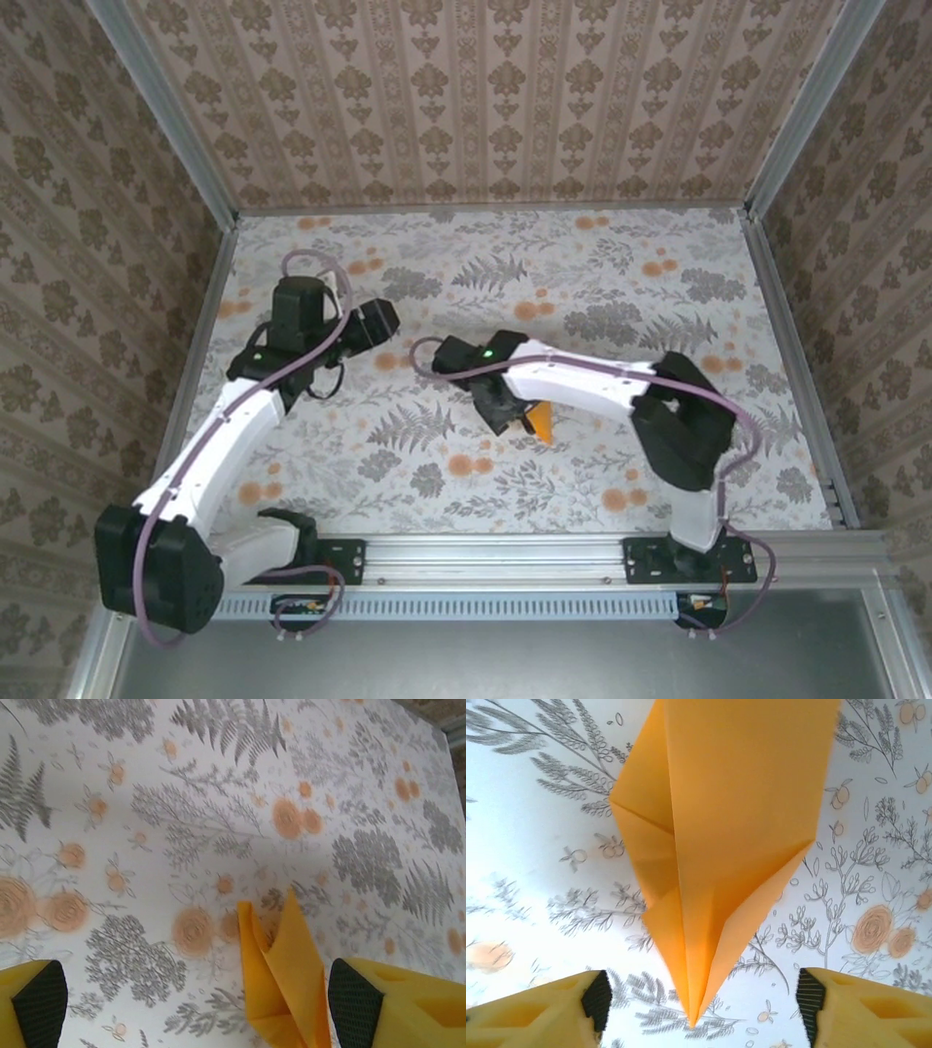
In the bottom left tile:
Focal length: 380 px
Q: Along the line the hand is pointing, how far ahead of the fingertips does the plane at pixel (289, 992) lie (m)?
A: Approximately 0.161 m
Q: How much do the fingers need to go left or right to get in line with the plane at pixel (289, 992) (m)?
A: Right 0.082 m
